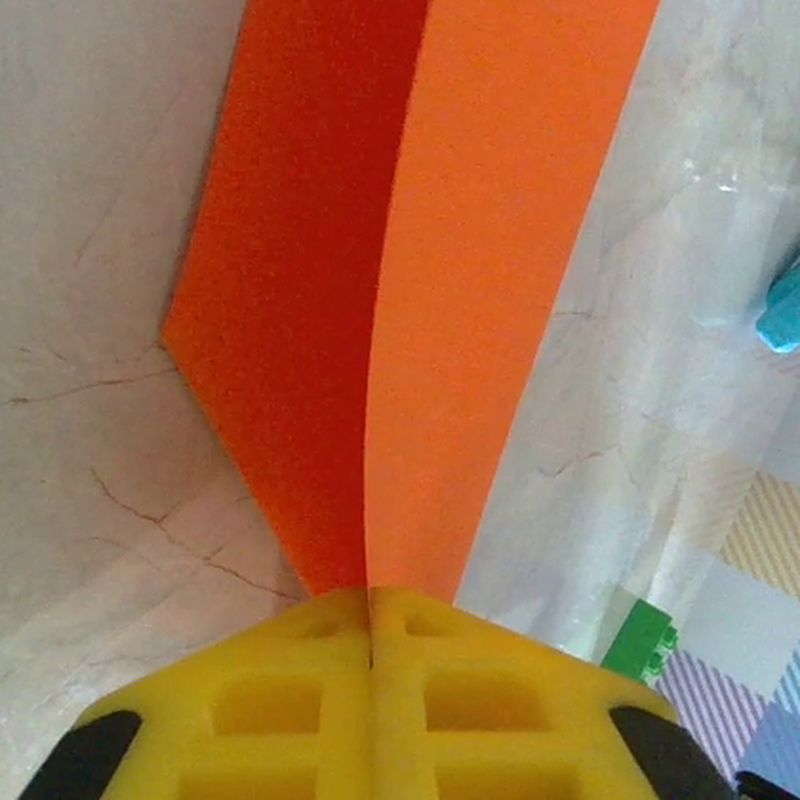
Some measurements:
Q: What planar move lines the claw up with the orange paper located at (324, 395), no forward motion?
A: Left: 0.5 centimeters, then up: 3.3 centimeters.
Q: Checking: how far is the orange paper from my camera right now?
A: 8.0 centimeters.
